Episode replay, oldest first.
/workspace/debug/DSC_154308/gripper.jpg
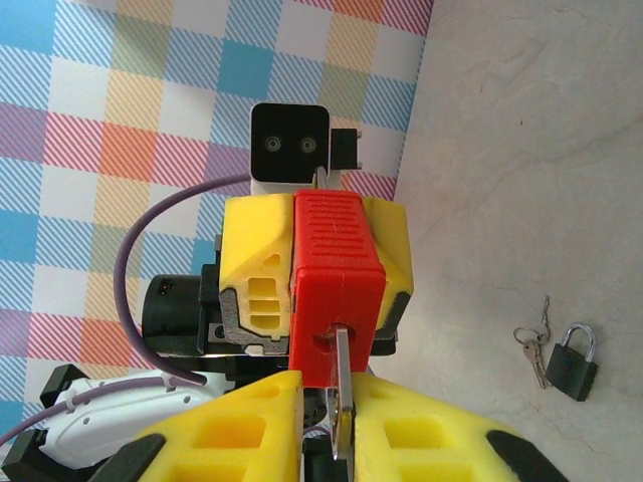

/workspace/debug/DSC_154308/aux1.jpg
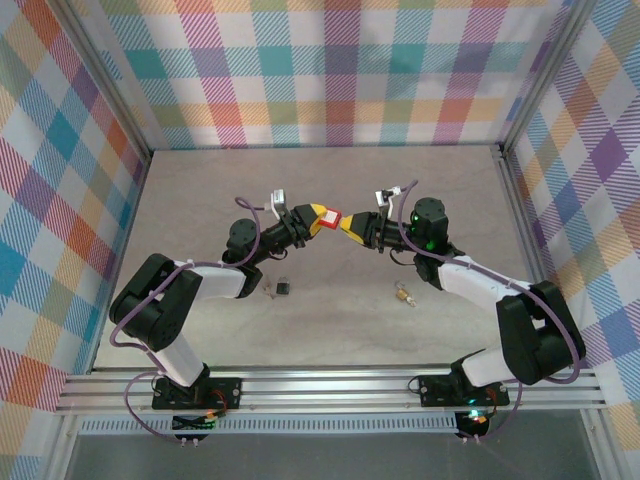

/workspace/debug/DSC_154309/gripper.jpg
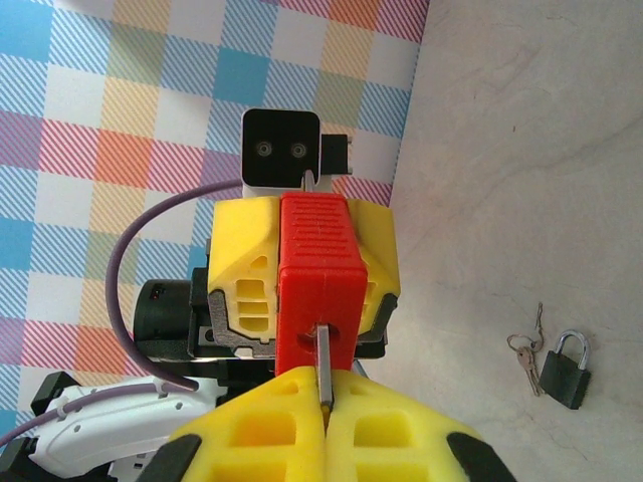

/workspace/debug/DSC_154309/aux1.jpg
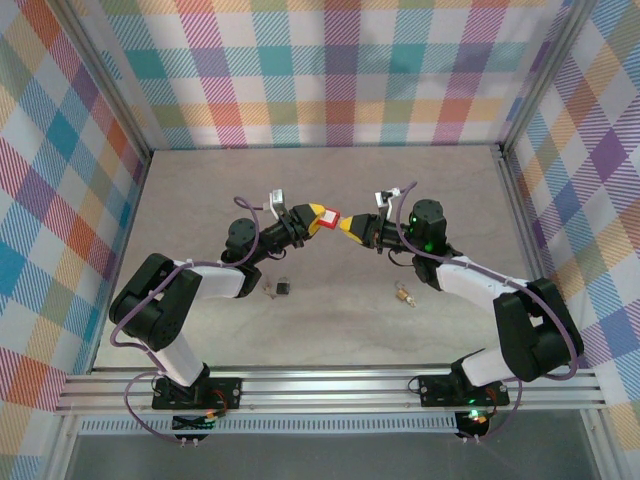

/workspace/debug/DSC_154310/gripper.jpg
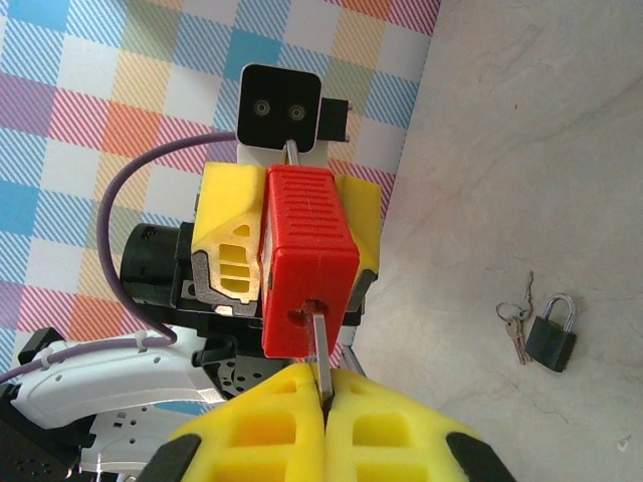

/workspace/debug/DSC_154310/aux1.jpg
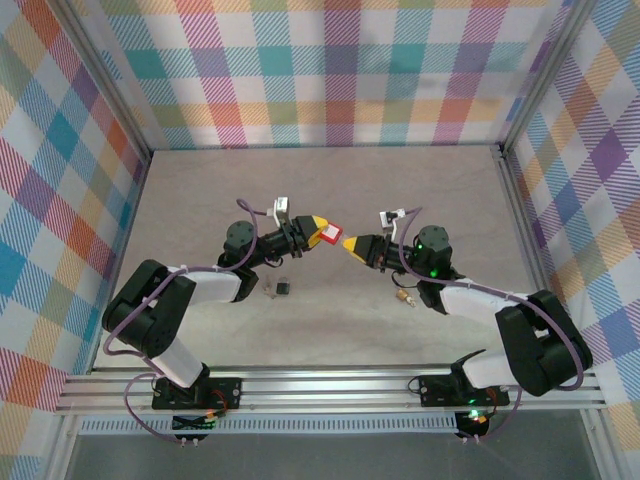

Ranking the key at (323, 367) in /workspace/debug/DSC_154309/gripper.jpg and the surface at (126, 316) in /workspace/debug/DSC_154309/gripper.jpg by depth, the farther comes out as the surface at (126, 316) in /workspace/debug/DSC_154309/gripper.jpg.
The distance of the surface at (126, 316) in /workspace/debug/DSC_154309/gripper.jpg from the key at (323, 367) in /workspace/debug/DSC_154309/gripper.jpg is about seventy-three centimetres.
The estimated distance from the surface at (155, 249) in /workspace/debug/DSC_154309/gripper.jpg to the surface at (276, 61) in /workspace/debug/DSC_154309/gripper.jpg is forty centimetres.
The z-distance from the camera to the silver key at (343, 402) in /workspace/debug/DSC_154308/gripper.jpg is eight centimetres.
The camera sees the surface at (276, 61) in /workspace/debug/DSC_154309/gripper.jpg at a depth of sixty-nine centimetres.
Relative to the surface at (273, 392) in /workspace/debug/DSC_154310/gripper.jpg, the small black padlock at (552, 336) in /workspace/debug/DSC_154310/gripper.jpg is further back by nineteen centimetres.
